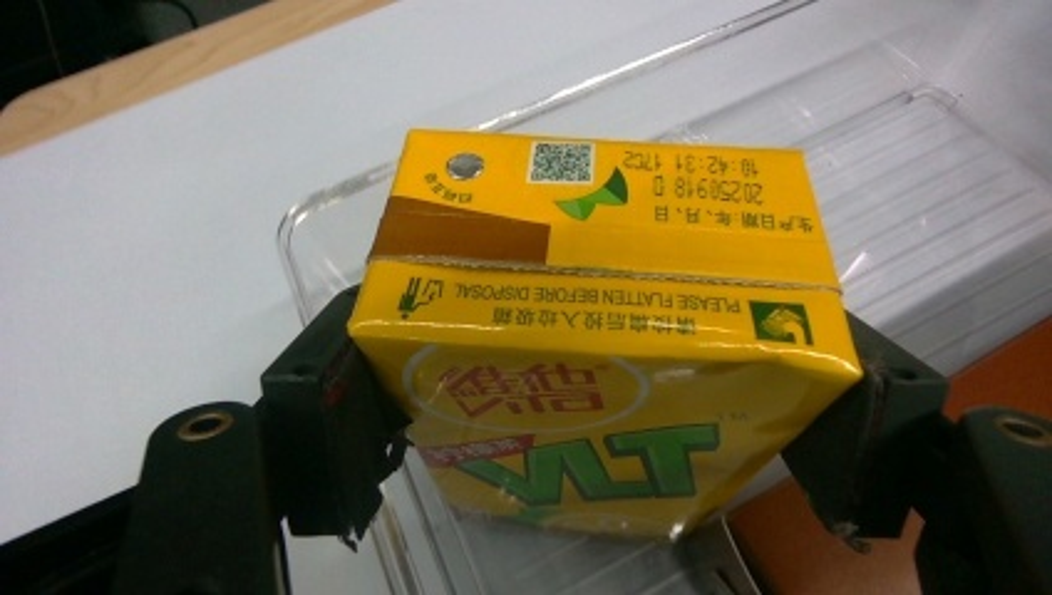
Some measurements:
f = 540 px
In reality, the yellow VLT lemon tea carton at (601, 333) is 7 centimeters wide.
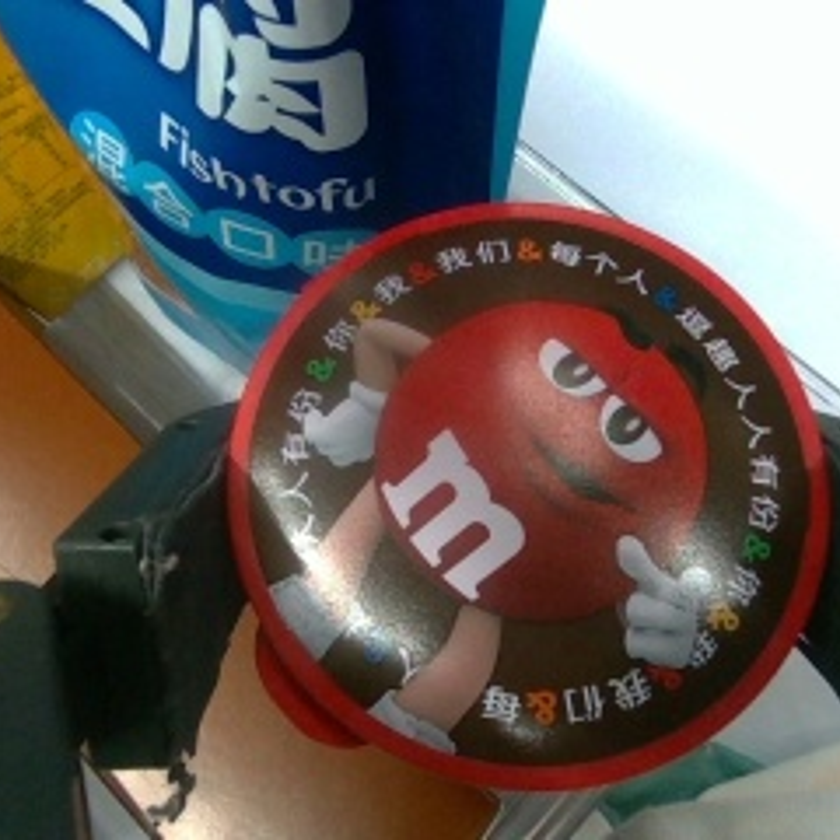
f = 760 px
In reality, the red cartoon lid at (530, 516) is 6 centimeters wide.
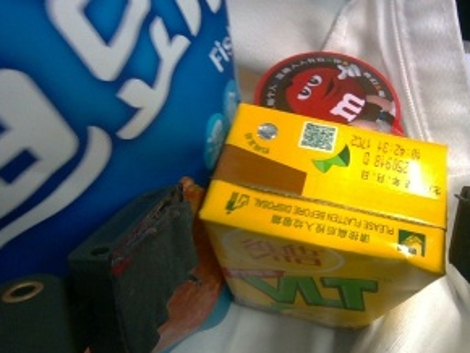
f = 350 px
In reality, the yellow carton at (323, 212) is 6 centimeters wide.
